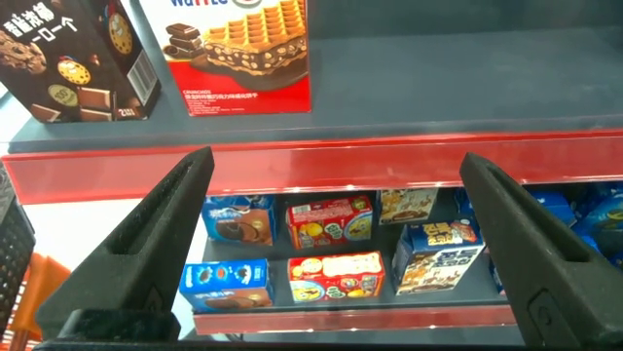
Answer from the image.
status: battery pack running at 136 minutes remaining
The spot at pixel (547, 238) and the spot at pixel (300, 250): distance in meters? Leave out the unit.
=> 0.523
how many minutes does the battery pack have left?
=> the battery pack has 136 minutes remaining.
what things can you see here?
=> i can see two dark gripper fingers, grey shelves with red edges, several colourful snack boxes and something orange at the left.
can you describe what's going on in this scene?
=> a dark gripper is reaching toward store-style shelves with red front edges. a couple of bigger snack boxes sit on the upper shelf, and smaller blue and red boxes are lined up below. there's also something orange off at the left edge.
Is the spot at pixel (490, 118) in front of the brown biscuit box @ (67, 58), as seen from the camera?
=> Nope.
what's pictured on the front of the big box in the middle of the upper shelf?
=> it shows a waffle-patterned wafer with a chocolatey filling, along with some chocolate pieces.
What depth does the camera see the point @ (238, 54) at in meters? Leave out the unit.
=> 0.199
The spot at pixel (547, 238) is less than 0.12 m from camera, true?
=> Yep.
